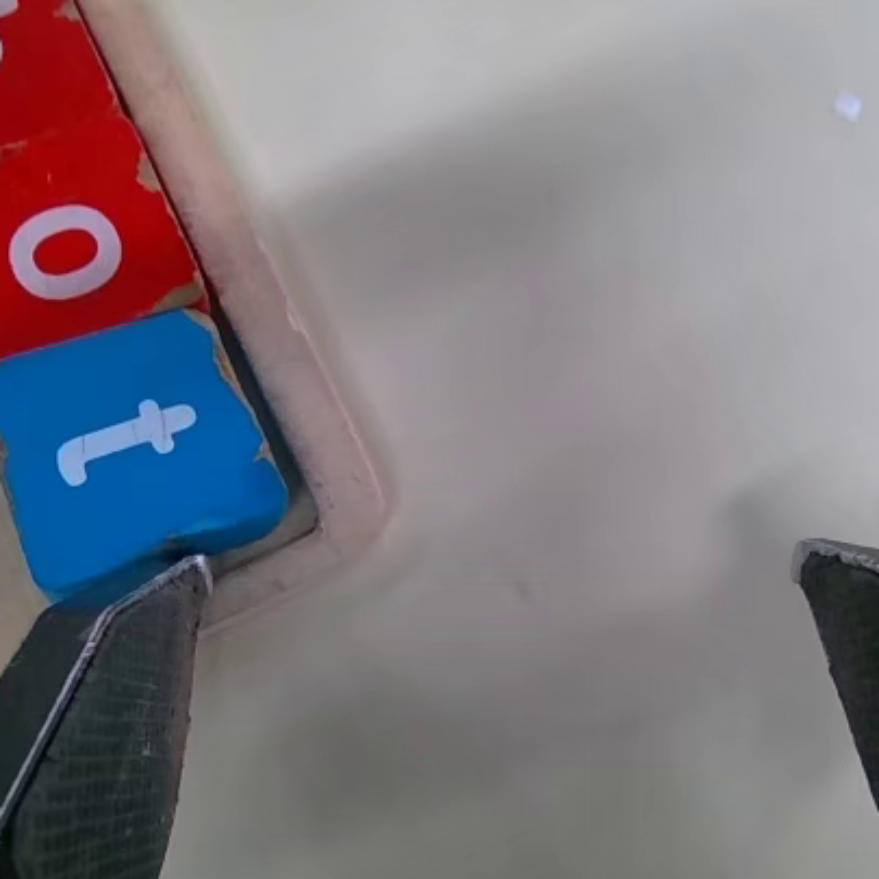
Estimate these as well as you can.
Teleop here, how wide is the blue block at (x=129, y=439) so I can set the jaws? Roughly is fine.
0.03 m.
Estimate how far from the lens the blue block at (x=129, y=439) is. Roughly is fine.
0.11 m.
